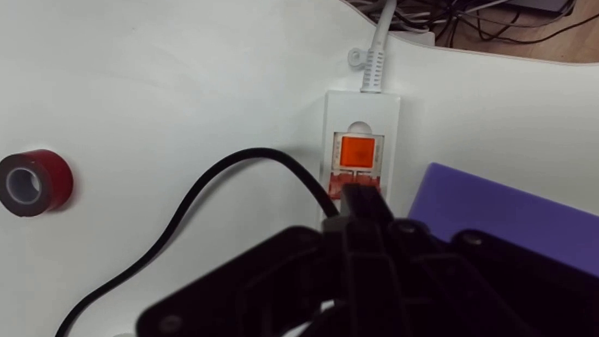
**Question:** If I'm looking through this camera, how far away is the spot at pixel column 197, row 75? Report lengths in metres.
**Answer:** About 0.301 metres

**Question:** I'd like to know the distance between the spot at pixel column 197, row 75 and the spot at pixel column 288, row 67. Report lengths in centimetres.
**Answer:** About 6.9 centimetres

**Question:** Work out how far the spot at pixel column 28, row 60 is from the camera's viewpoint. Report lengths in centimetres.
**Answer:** About 31.0 centimetres

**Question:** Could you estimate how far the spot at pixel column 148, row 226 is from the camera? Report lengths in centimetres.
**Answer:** About 32.9 centimetres

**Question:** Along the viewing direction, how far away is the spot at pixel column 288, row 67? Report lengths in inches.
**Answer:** About 11.6 inches

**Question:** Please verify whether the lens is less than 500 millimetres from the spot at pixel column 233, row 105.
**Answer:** Yes

